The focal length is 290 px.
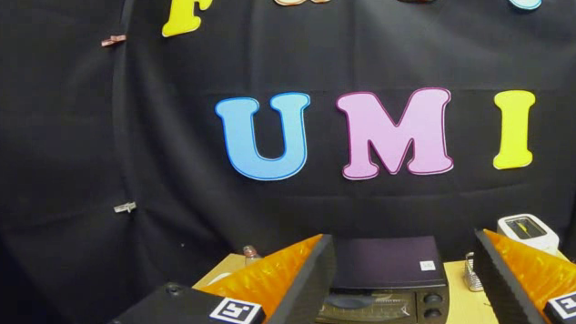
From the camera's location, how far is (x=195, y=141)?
1.049 metres

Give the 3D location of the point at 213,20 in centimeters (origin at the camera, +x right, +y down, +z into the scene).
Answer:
(-31.5, -53.7, 92.1)

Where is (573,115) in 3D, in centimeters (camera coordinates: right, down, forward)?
(95.9, -14.2, 63.7)

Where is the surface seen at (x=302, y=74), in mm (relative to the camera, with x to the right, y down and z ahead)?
(37, -309, 882)

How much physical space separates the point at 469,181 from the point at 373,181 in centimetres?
31.3

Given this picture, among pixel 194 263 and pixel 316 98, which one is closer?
pixel 316 98

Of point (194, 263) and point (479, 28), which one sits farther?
point (194, 263)

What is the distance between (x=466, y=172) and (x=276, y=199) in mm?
642

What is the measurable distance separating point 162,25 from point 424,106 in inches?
41.44

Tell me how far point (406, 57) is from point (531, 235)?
735 mm

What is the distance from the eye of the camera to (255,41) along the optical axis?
2.937 feet

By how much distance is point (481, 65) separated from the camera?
2.311 ft

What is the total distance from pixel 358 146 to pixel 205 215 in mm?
684

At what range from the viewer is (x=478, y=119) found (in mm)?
753

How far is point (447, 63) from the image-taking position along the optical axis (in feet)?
2.415

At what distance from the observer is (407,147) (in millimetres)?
840

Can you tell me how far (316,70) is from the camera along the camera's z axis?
34.13 inches

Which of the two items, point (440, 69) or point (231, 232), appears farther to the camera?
point (231, 232)

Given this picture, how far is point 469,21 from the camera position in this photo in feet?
2.225

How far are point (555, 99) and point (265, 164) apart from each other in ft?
3.383

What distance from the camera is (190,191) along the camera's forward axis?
110.7 cm
